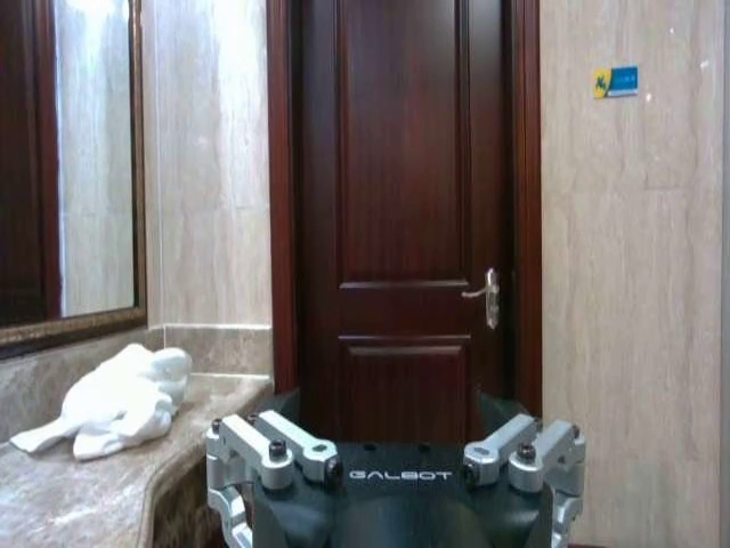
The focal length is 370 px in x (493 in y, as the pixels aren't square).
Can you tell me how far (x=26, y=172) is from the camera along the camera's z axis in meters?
1.310

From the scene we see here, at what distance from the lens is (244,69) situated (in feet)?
3.967

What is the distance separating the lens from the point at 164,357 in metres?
0.861

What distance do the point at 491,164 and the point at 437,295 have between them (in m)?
0.363

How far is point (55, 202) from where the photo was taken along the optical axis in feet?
4.075

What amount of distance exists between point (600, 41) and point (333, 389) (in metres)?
1.157

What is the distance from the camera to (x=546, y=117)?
1.102 m

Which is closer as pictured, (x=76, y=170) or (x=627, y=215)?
(x=627, y=215)

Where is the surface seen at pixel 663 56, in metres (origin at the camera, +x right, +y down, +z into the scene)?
(0.855, -0.481, 1.064)

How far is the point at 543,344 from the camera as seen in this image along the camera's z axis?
1.112 m

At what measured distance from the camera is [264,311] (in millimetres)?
1200

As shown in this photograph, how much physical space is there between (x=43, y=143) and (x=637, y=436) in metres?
1.997

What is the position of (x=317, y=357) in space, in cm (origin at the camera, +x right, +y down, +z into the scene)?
(-17.1, 20.3, 128.5)

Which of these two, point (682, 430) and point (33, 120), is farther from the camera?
point (33, 120)

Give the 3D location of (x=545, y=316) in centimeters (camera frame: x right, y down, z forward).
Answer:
(53.5, 8.4, 111.0)

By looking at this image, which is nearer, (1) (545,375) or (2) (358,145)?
(1) (545,375)

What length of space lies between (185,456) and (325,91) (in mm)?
934

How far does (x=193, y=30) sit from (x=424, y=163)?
0.832 meters

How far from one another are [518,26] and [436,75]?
262mm

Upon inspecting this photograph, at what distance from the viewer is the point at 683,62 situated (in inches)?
41.64

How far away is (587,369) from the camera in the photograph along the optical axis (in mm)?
1099
